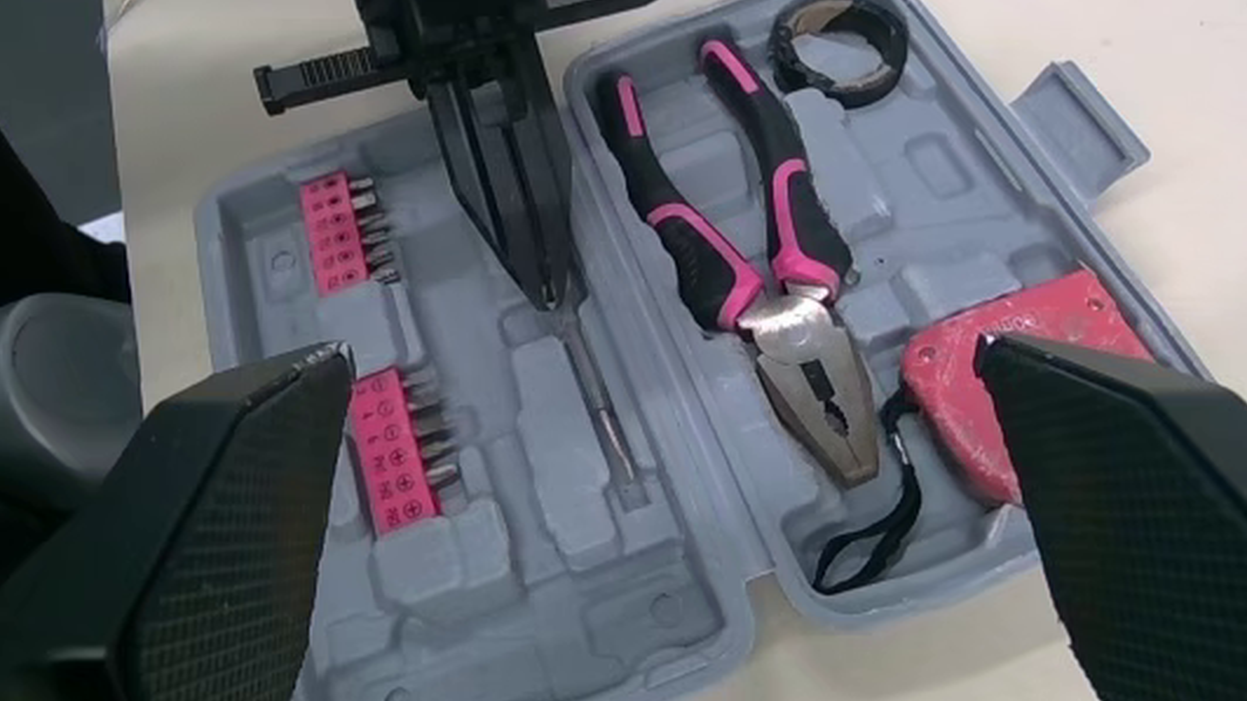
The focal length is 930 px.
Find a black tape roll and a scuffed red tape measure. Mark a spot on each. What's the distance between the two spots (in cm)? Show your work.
Black tape roll: pixel (819, 15), depth ~ 31.2 cm
Scuffed red tape measure: pixel (392, 467), depth ~ 24.9 cm
Difference in the image plane ~ 19.2 cm
Depth difference = 31.2 - 24.9 = 6.3 cm
Straight-line distance = sqrt(difference in the image plane**2 + depth difference**2) = sqrt(19.2**2 + 6.3**2) = 20.2 cm
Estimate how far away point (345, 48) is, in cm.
35.6
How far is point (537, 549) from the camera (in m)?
0.239
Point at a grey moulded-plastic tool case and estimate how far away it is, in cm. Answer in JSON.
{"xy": [568, 596], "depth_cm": 23.3}
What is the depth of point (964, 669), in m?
0.217
